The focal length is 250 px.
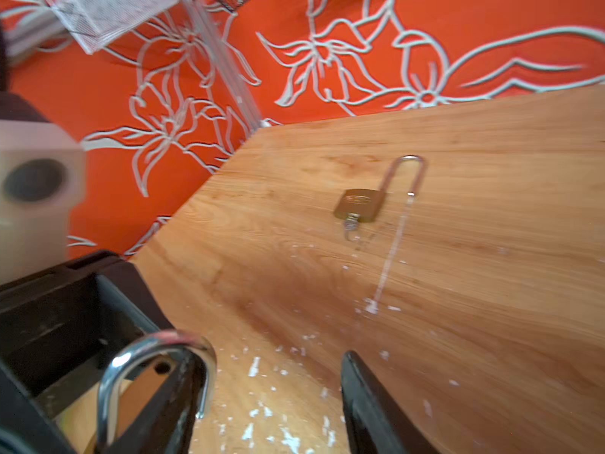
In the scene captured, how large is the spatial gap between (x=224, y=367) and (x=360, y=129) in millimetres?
457

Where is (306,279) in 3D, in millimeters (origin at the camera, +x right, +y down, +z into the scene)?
(2, 62, 331)

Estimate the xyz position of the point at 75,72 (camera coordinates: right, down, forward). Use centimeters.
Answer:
(-48.7, -31.0, 47.6)

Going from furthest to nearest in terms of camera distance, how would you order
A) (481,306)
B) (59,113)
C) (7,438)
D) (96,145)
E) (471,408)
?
(96,145)
(59,113)
(481,306)
(471,408)
(7,438)

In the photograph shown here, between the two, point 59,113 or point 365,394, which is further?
point 59,113

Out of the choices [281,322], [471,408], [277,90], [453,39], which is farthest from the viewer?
[277,90]

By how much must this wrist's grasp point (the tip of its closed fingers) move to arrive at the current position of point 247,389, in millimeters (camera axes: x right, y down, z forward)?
(-46, 111, 171)

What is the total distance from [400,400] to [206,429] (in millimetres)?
189

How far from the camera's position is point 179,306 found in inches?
15.51

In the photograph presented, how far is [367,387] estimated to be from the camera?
0.078 metres

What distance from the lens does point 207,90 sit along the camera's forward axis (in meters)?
0.697

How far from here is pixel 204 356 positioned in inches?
3.49

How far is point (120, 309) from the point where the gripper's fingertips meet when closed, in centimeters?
9.4

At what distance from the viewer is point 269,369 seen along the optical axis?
0.271 m

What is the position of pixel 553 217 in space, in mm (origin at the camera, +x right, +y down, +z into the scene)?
(228, -9, 267)

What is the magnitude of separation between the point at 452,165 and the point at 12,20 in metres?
0.788

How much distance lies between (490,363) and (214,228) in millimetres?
447

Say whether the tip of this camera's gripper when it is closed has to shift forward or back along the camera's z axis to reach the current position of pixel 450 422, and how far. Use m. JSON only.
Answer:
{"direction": "forward", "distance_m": 0.105}

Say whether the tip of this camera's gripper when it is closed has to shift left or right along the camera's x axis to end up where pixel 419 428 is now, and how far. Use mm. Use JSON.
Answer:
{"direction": "right", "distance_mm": 97}

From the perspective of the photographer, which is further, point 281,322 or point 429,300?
point 281,322

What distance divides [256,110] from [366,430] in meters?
0.830

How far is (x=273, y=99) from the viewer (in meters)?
0.715

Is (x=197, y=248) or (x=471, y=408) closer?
(x=471, y=408)

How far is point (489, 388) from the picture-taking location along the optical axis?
0.204m

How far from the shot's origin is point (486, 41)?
39.8cm

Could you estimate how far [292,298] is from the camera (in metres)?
0.320

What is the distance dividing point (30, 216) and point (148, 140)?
62.6 cm
